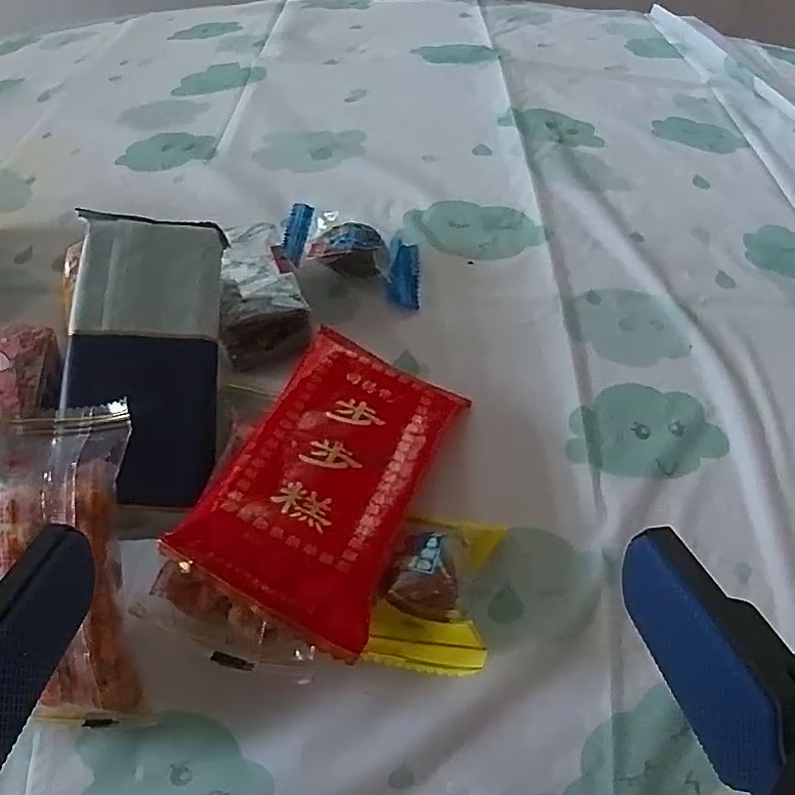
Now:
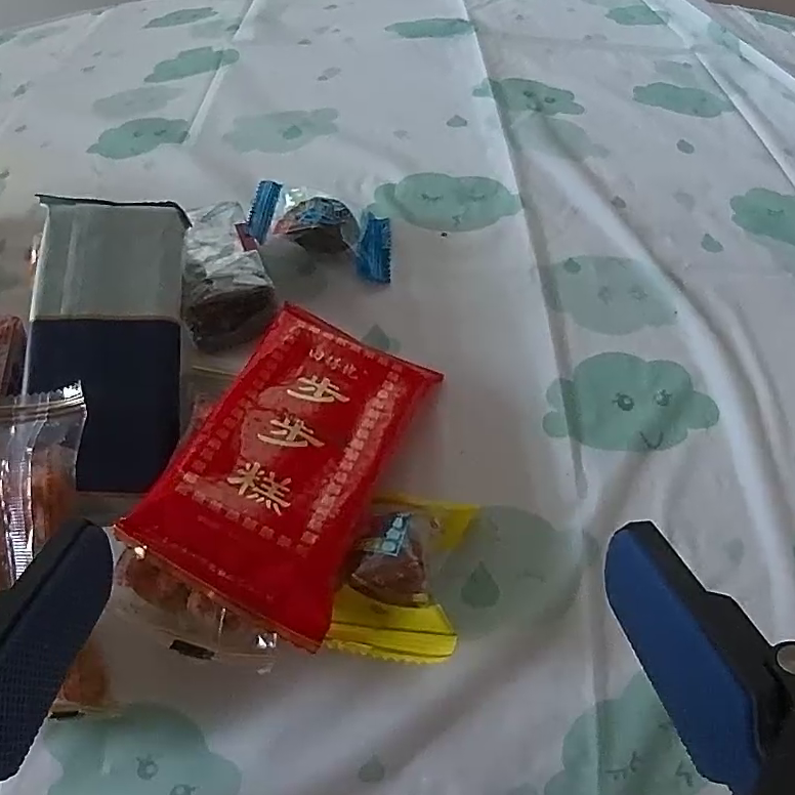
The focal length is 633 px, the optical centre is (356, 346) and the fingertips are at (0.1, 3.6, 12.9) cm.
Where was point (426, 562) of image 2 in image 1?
[458, 579]
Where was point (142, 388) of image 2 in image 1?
[182, 405]
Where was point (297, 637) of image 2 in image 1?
[336, 649]
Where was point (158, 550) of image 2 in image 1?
[203, 564]
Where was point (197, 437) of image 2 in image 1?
[240, 457]
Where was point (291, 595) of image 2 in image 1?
[331, 610]
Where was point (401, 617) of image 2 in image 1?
[434, 631]
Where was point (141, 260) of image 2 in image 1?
[181, 279]
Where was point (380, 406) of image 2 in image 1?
[414, 430]
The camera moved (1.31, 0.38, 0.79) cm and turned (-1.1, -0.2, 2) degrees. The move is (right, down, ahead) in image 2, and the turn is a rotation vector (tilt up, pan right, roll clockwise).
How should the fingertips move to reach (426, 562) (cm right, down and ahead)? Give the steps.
Same point in image 1: (458, 579)
Lens distortion: too large to triangulate
Depth by eye ~ 16.3 cm
Right of the camera ~ 1.9 cm
Down from the camera ~ 5.8 cm
Offset = (right, down, depth) - fingertips = (1.9, 5.8, 16.3) - (0.1, 3.6, 12.9) = (1.8, 2.2, 3.4) cm
If I closed now, would that point be between the fingertips? no
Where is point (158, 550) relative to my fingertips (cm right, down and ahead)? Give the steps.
Same point in image 1: (203, 564)
Lens distortion: too large to triangulate
Depth by eye ~ 15.4 cm
Right of the camera ~ -5.2 cm
Down from the camera ~ 5.4 cm
Offset = (right, down, depth) - fingertips = (-5.2, 5.4, 15.4) - (0.1, 3.6, 12.9) = (-5.3, 1.8, 2.5) cm
If I closed now, would that point be between the fingertips? no
